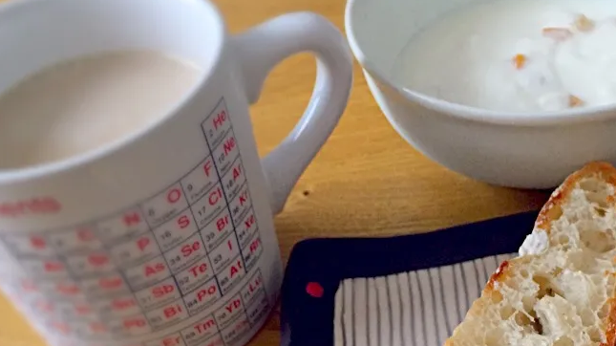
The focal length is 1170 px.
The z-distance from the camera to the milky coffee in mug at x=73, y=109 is 336 millimetres.
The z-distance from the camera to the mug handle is 366 millimetres.
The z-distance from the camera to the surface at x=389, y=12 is 421 millimetres.
